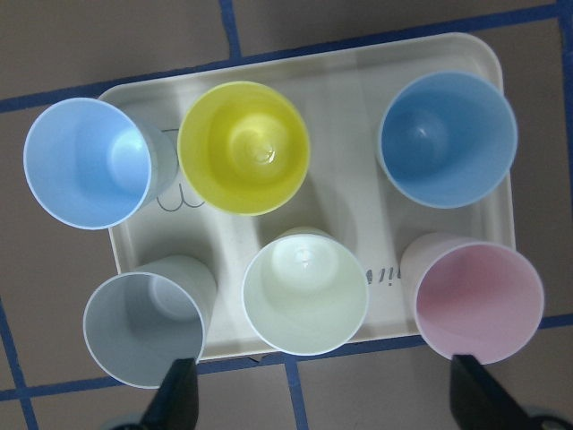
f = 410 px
How far is the surface at (389, 70) from me, looking through this camera? Reply in plain English.
It's about 11.7 inches away.
In this picture, how far from the camera is the surface at (498, 201)? Reply in plain English.
It's roughly 12.2 inches from the lens.
Need depth of the surface at (336, 143) from the camera. Reply in plain English.
It's about 12.0 inches away.
Along the viewing direction, how far away is the surface at (158, 210)? Reply in plain English.
Roughly 12.6 inches.
Checking: how far is the surface at (336, 143) from the surface at (129, 210)? Reply in plain English.
Around 5.9 inches, point to point.
Of the surface at (514, 130) and the surface at (129, 210), is the latter farther from the camera? Write 1 for yes and 0 for no.
1
Estimate the real-world distance between the surface at (158, 210) and the surface at (514, 130). Reply in plain English.
Roughly 9.7 inches in a straight line.
Quick one: depth of the surface at (440, 245)? Reply in plain English.
Approximately 10.3 inches.
